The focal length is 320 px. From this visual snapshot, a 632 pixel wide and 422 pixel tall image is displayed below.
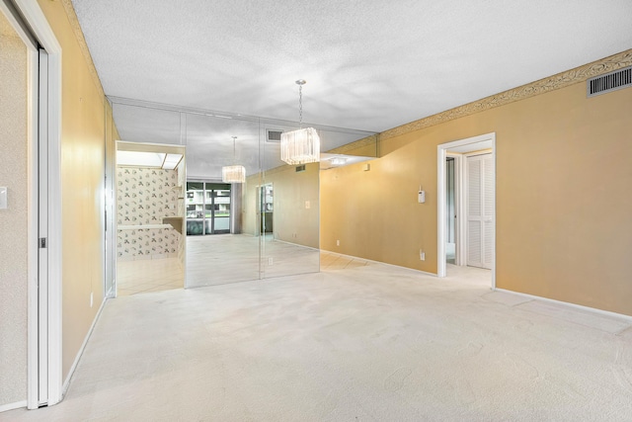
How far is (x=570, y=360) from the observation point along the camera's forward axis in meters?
2.41

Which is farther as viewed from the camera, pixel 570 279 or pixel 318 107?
pixel 318 107

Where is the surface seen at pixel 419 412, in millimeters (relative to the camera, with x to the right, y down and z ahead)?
(576, 1124, 1804)

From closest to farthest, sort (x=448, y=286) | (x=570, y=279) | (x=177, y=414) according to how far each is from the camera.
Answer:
(x=177, y=414), (x=570, y=279), (x=448, y=286)

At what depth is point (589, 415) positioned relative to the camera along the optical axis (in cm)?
177

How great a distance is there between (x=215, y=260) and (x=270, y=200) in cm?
125

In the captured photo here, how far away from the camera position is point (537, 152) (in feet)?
12.9

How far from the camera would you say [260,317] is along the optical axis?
3.35 metres

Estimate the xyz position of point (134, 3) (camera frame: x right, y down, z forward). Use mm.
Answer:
(-1325, -1517, 2363)

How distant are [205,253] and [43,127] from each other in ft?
10.2

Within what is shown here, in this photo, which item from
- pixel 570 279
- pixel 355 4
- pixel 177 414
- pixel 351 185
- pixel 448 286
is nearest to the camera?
pixel 177 414

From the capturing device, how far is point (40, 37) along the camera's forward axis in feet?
5.80

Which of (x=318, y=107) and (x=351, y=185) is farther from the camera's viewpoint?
(x=351, y=185)

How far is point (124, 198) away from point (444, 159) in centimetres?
673

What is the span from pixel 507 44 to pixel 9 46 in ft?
12.2

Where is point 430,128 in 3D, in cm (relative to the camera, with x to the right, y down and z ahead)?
(189, -136, 536)

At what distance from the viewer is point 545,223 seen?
386 centimetres

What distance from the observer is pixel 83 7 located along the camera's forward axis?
7.85ft

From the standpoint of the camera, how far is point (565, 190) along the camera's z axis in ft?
12.0

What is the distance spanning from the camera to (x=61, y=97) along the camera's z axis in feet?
6.63

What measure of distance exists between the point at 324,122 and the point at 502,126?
270 centimetres

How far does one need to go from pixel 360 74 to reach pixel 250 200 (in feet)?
8.26

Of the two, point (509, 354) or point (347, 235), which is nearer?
point (509, 354)
